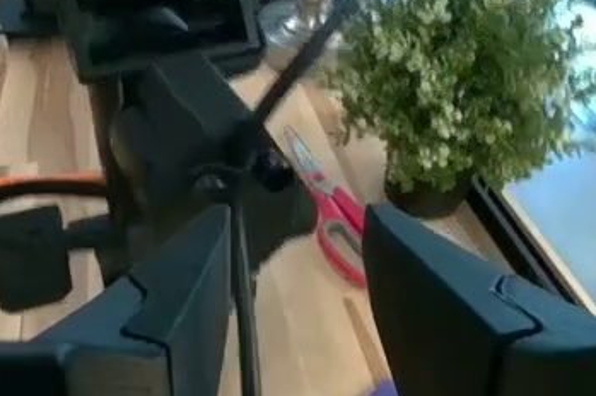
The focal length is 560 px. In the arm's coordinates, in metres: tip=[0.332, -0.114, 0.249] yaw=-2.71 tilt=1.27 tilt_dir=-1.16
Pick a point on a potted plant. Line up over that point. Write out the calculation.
Potted plant: pixel (460, 77)
Going straight down, the gripper lands: below the picture
Offset right in the picture ≈ 0.122 m
Offset up in the picture ≈ 0.213 m
Picture right, in the arm's axes = (cos(yaw), sin(yaw)) = (cos(-2.71), sin(-2.71)) = (-0.908, -0.418)
Picture up, in the arm's axes = (-sin(yaw), cos(yaw)) = (0.418, -0.908)
Move = offset right × picture right + offset up × picture up = 0.122 × (-0.908, -0.418) + 0.213 × (0.418, -0.908) = (-0.022, -0.244) m
Goal = tip + move = (0.332, -0.114) + (-0.022, -0.244) = (0.310, -0.358) m
Distance to move = √((-0.022)² + (-0.244)²) = 0.245 m
Lined up already (within 0.02 m)? 0.245 ≥ 0.02, so no
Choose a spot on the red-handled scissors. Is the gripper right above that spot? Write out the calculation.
Red-handled scissors: pixel (338, 209)
Going straight down, the gripper lands: below the picture
Offset right in the picture ≈ 0.077 m
Offset up in the picture ≈ 0.249 m
Picture right, in the arm's axes = (cos(yaw), sin(yaw)) = (cos(-2.71), sin(-2.71)) = (-0.908, -0.418)
Picture up, in the arm's axes = (-sin(yaw), cos(yaw)) = (0.418, -0.908)
Move = offset right × picture right + offset up × picture up = 0.077 × (-0.908, -0.418) + 0.249 × (0.418, -0.908) = (0.034, -0.258) m
Goal = tip + move = (0.332, -0.114) + (0.034, -0.258) = (0.366, -0.372) m
Distance to move = √(0.034² + (-0.258)²) = 0.260 m
Lined up (within 0.02 m)? 0.260 ≥ 0.02, so no
